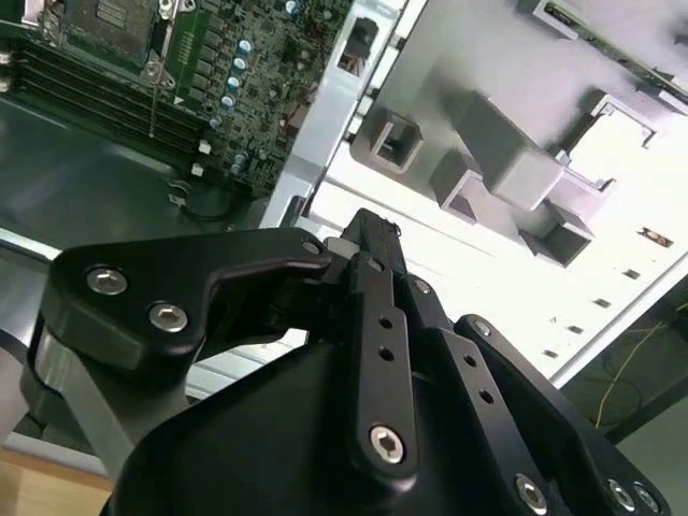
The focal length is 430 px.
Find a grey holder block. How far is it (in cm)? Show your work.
Position in the image: (519, 172)
Opposite edges: (483, 177), (522, 132)
Size in the image = sqrt((522 - 483)^2 + (177 - 132)^2) = 60 px
Real size ≈ 3.0 cm
Depth = focal length * real size / size in the image = 430 * 3.0 / 60 = 21.5 cm
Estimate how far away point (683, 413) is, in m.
1.604
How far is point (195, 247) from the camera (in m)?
0.090
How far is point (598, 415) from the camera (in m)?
1.713
